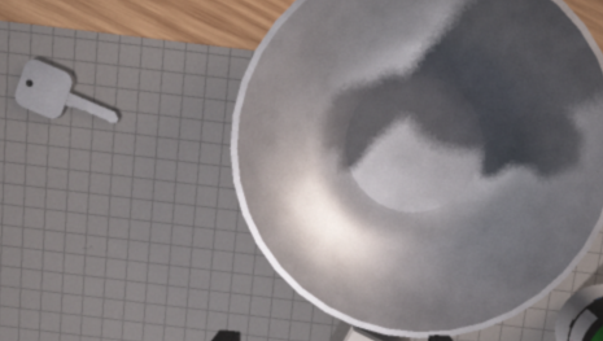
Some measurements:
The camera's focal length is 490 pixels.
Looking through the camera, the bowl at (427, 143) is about 261 millimeters away.
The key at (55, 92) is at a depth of 280 millimeters.
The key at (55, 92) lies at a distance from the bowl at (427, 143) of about 205 millimeters.
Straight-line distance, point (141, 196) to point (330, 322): 129 millimeters.
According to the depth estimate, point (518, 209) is 249 millimeters from the camera.
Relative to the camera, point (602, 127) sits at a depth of 216 millimeters.
